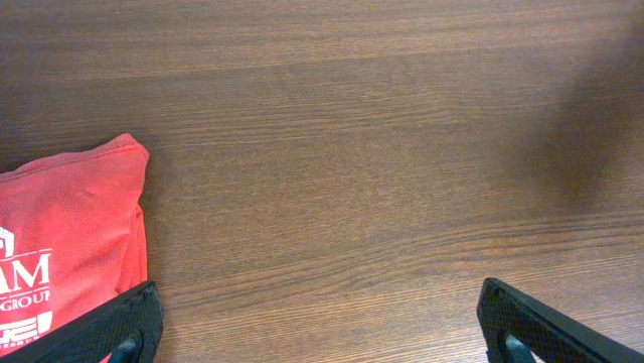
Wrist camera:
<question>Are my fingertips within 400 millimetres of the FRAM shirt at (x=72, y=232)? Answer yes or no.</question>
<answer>Yes.</answer>
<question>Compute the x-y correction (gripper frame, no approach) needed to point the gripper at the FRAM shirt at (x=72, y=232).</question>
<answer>Left 215 millimetres, down 89 millimetres.</answer>
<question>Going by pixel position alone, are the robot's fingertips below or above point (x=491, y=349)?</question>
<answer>Above.</answer>
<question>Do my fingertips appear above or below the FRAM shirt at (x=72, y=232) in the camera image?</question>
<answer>Below.</answer>
